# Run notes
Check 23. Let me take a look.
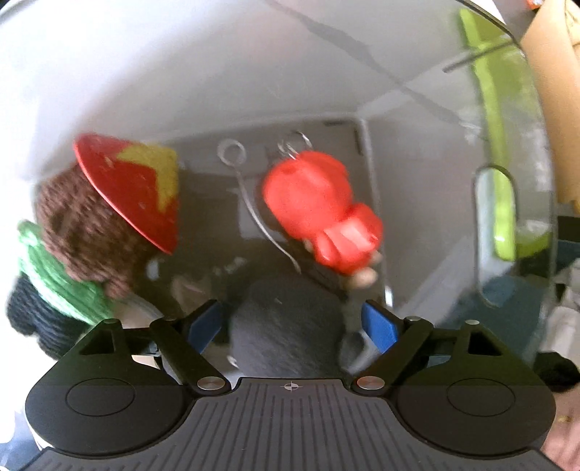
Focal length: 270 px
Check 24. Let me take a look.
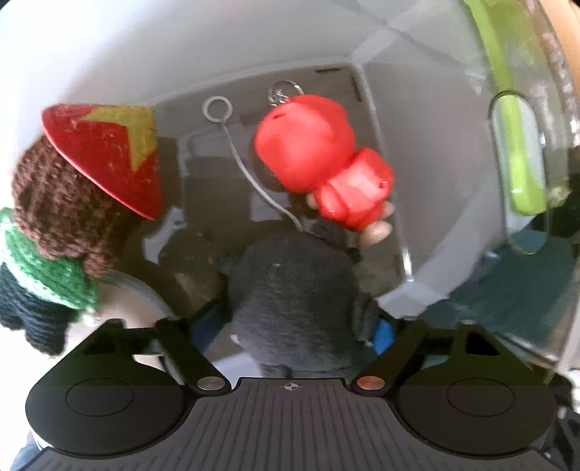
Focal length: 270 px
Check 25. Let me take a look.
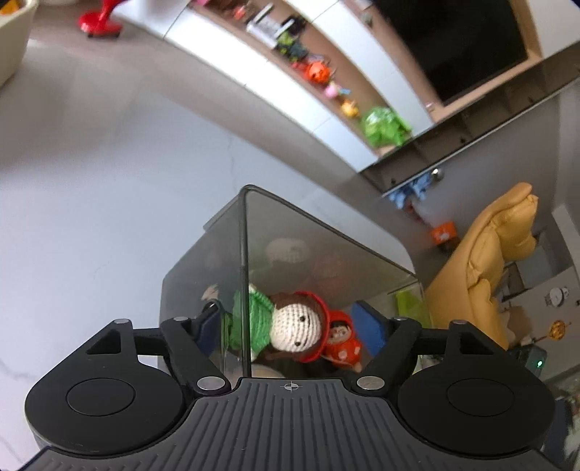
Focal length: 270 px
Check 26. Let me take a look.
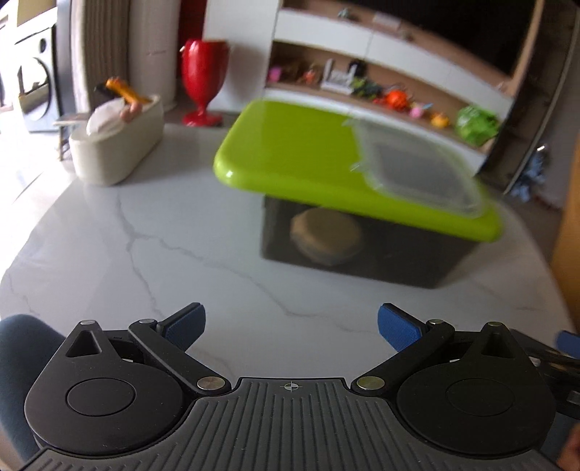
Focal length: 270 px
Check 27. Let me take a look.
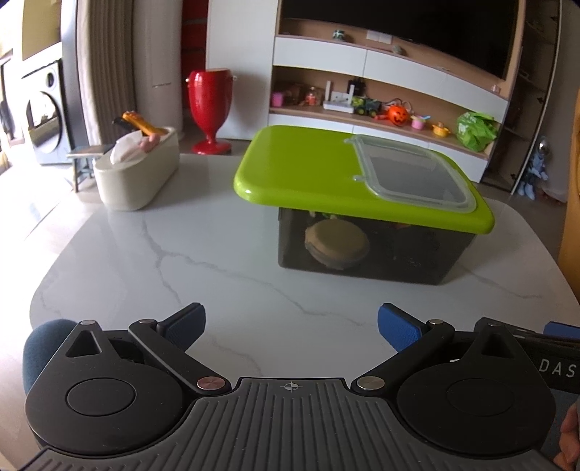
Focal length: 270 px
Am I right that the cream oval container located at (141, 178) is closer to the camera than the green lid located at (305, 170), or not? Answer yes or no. No
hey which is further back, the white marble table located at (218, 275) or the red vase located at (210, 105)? The red vase
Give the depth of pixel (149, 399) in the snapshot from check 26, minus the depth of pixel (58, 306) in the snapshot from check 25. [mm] -101 mm
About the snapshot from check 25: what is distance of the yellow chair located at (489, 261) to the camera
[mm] 944 mm
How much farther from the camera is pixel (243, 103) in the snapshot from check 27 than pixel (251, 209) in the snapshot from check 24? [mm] 1344 mm
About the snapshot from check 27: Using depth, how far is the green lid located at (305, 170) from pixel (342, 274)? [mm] 168 mm
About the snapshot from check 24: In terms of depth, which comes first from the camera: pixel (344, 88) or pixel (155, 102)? Pixel (155, 102)
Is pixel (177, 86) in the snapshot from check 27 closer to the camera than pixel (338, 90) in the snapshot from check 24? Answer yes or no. No
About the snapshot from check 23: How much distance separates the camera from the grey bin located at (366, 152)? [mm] 270 mm
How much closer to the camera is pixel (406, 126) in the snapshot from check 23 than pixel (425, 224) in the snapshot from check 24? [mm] 53 mm
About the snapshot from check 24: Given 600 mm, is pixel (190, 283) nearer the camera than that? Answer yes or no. Yes
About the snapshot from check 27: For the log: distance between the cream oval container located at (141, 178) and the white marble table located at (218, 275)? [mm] 256 mm
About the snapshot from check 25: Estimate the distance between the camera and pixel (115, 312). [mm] 190 mm
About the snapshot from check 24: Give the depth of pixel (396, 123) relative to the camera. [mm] 298 mm
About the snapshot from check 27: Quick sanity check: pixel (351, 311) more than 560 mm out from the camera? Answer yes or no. No
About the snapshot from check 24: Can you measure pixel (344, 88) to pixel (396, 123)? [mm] 80 mm
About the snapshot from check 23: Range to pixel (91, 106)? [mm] 184 mm
